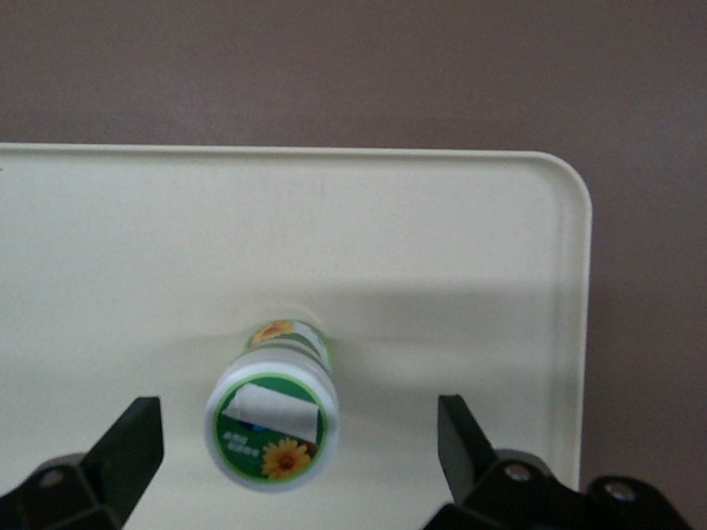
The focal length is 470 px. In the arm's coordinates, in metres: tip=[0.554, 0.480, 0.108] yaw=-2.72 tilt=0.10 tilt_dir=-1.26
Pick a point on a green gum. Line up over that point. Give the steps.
Green gum: pixel (274, 414)
Spot straight below the gripper: (307, 367)
Offset right in the image ≈ -0.013 m
Offset up in the image ≈ -0.017 m
Image right, in the arm's axes = (cos(yaw), sin(yaw)) = (cos(-2.72), sin(-2.72)) = (-0.912, -0.409)
Image up, in the arm's axes = (-sin(yaw), cos(yaw)) = (0.409, -0.912)
Move = offset right × image right + offset up × image up = -0.013 × (-0.912, -0.409) + (-0.017) × (0.409, -0.912) = (0.005, 0.021) m
New position = tip + move = (0.554, 0.480) + (0.005, 0.021) = (0.559, 0.501) m
Distance to move = √(0.005² + 0.021²) = 0.022 m
Lined up already (within 0.02 m)? 0.022 ≥ 0.02, so no
